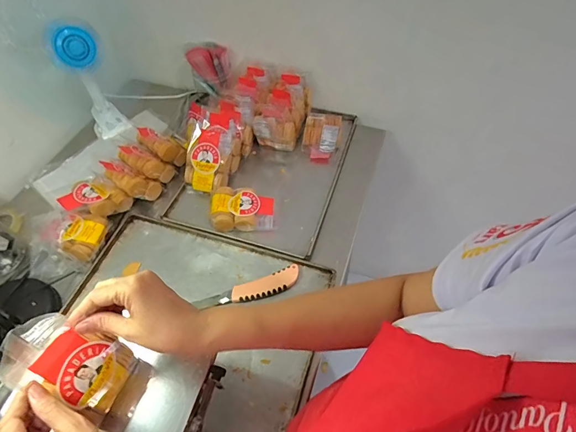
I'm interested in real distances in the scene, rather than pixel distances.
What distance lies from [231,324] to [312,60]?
0.67 metres

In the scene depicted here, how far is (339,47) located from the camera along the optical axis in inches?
29.70

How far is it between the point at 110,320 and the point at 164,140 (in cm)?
51.7

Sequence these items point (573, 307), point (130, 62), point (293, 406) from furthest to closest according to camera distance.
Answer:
point (130, 62) → point (293, 406) → point (573, 307)

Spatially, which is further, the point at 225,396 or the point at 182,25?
the point at 182,25

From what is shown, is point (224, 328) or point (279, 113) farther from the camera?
point (279, 113)

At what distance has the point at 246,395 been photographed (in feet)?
1.85

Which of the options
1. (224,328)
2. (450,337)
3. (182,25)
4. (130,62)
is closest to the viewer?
(450,337)

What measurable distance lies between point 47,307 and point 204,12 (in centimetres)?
71.7

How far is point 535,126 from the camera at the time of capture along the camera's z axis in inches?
26.65

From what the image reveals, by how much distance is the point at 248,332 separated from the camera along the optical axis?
1.162ft

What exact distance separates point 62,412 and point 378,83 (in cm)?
76.6

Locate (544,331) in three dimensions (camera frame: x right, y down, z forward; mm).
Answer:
(137, 61, 196)

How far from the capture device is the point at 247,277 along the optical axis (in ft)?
2.24

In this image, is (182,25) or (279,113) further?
(182,25)

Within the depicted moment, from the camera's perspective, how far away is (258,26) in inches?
32.53

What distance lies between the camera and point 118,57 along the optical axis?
101.7cm

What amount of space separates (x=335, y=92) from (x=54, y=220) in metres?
0.66

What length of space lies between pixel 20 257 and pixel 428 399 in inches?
30.98

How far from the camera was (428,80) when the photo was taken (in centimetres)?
74.2

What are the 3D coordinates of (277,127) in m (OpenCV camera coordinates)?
(-0.023, -0.185, 0.776)

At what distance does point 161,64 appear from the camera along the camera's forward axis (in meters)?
1.02

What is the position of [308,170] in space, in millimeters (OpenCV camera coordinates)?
(46, -104, 840)
